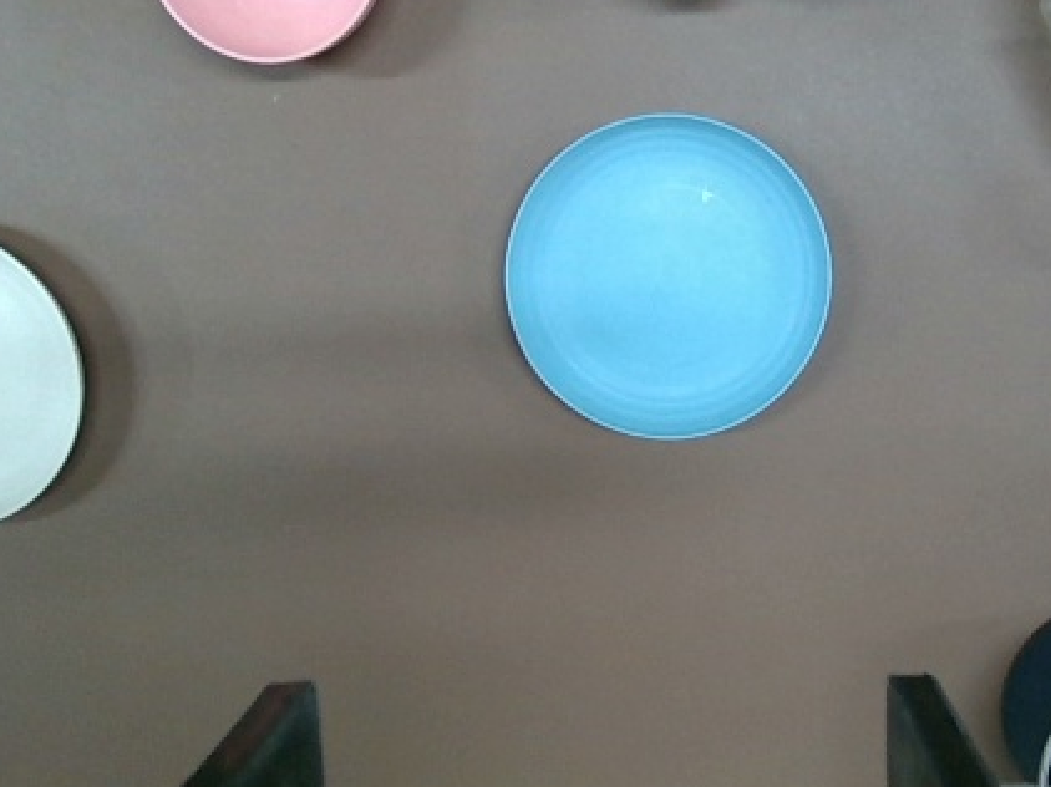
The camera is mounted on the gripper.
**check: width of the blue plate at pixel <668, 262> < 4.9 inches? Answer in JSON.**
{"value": false}

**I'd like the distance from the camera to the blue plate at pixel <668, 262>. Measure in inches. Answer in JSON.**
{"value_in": 24.0}

